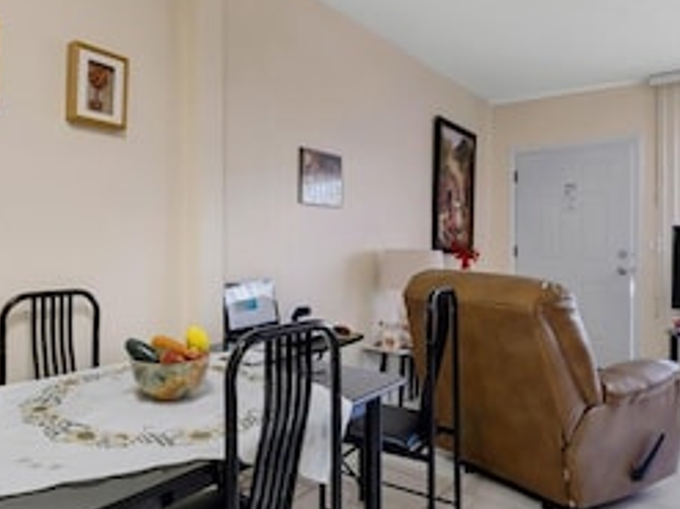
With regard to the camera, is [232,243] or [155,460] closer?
[155,460]

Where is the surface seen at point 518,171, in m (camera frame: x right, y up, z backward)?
(1.54, 0.78, -5.85)

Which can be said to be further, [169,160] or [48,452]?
[169,160]

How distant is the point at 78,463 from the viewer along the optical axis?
3.39 ft

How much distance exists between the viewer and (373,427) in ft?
5.66

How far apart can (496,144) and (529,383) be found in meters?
3.76

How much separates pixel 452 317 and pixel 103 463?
150 centimetres

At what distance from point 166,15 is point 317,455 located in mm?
1925

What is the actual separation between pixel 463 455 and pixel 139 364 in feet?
6.66

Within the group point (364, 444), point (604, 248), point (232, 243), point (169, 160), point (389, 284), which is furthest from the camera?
point (604, 248)

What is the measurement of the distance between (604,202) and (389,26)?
2.67 metres

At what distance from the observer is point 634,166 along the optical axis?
17.5 feet

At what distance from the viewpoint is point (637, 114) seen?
5.36 metres

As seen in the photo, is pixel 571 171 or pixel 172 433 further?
pixel 571 171

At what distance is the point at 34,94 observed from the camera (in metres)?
1.81

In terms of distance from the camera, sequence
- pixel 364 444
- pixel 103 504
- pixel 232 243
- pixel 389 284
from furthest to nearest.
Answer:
pixel 389 284
pixel 232 243
pixel 364 444
pixel 103 504

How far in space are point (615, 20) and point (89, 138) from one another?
3.42 metres

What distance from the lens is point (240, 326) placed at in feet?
8.65

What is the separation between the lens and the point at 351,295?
12.3ft

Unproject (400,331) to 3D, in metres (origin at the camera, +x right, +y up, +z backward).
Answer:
(0.29, -0.48, -3.70)

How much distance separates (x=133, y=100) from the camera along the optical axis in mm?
2188

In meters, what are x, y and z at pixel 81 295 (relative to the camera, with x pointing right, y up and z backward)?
(-0.97, -0.15, -1.94)

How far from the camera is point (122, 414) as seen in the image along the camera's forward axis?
133 cm
